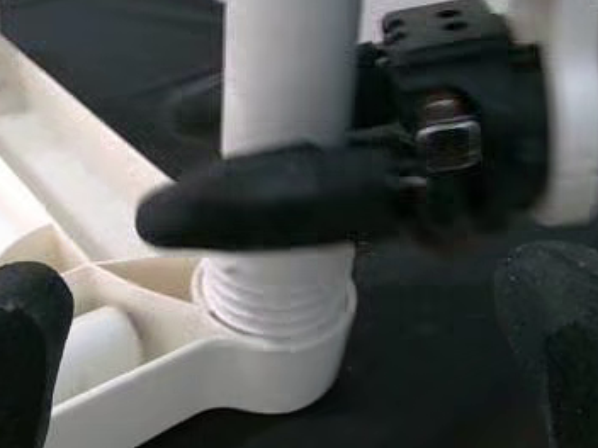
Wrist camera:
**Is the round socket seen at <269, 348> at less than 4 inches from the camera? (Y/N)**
N

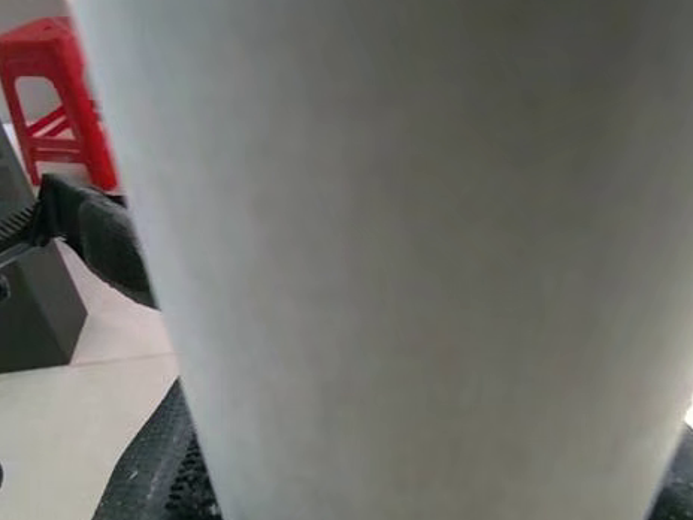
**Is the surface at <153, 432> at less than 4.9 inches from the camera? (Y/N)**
Y

